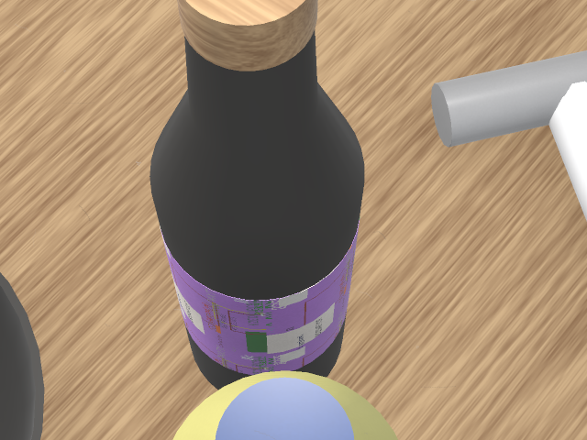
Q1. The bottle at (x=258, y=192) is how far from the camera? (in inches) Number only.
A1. 11.1

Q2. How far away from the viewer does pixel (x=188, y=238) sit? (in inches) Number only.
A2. 11.9

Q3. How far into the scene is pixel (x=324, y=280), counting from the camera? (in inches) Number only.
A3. 12.9

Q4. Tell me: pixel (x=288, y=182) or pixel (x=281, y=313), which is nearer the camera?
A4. pixel (x=288, y=182)

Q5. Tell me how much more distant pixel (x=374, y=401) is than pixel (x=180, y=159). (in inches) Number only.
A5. 5.5

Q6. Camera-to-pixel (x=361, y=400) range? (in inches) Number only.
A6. 11.7

